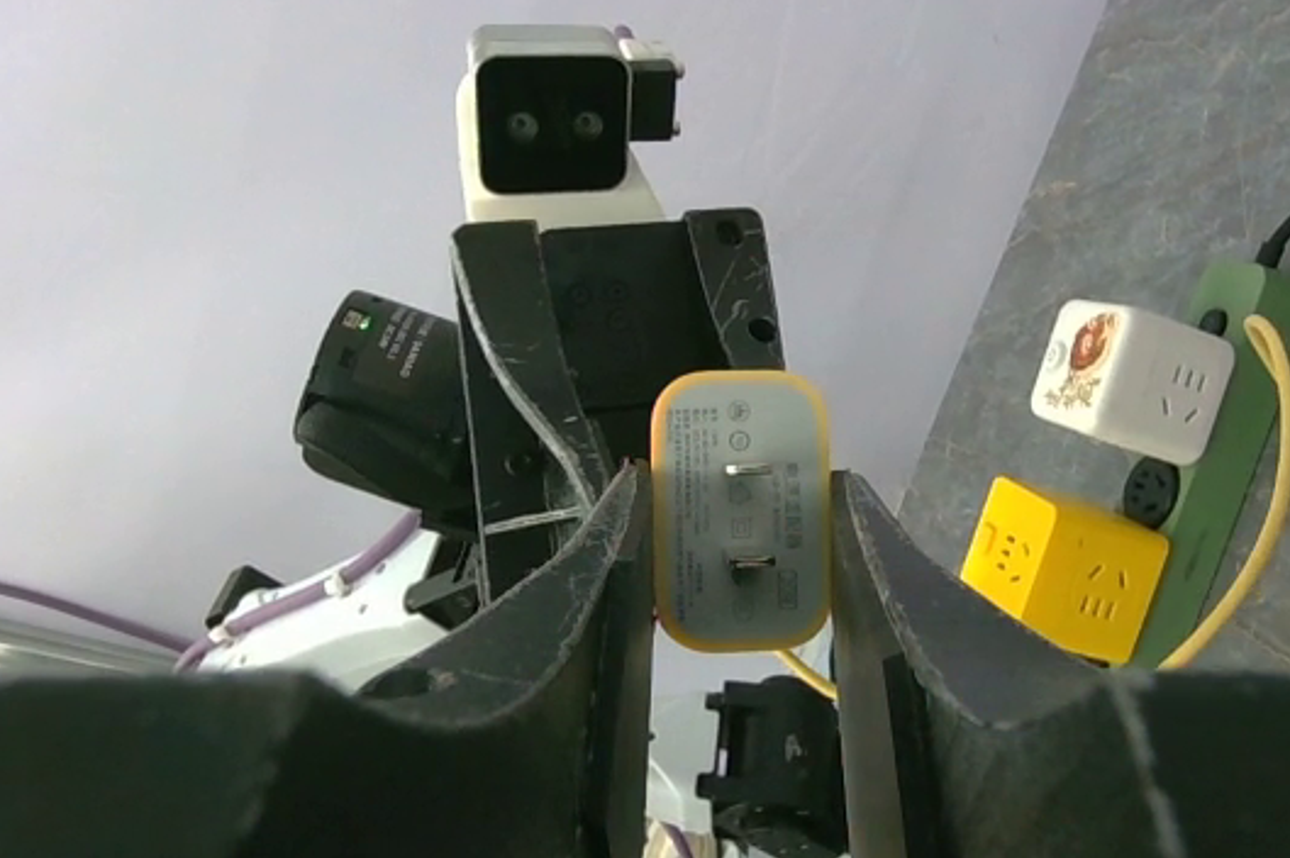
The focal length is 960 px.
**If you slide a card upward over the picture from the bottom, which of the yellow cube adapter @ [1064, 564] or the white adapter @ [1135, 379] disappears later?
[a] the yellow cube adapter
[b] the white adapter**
[b] the white adapter

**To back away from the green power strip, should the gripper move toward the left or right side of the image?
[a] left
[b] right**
[a] left

